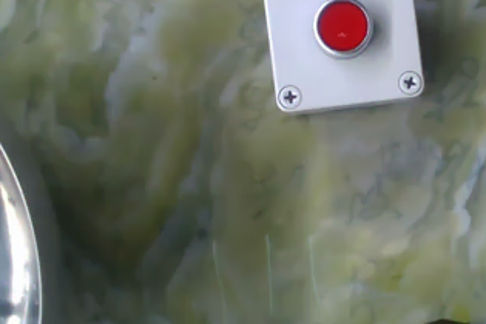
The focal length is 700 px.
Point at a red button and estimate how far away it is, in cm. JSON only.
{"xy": [341, 20], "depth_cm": 33.0}
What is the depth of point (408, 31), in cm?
34.3
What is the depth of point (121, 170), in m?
0.422
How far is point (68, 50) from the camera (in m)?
0.422
